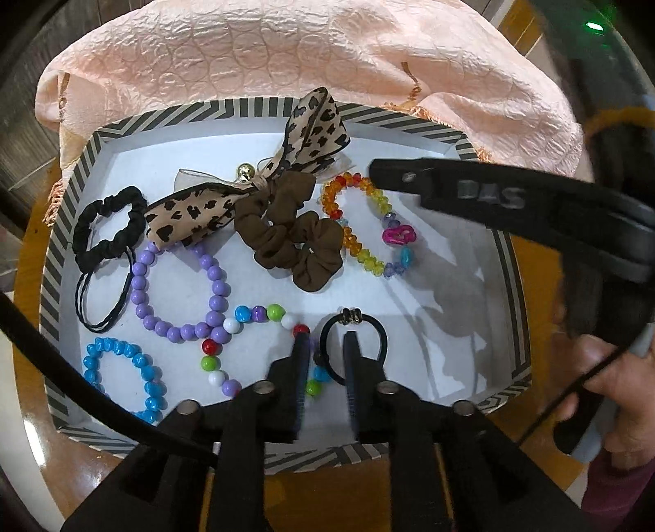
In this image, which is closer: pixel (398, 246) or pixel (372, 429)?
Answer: Pixel (372, 429).
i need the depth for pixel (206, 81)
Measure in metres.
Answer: 0.160 metres.
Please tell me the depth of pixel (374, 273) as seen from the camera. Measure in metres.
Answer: 0.161 metres.
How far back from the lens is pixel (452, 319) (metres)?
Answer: 0.165 metres.
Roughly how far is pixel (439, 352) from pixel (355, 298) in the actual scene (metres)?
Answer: 0.072 metres.
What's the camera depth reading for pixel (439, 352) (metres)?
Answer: 0.157 metres.
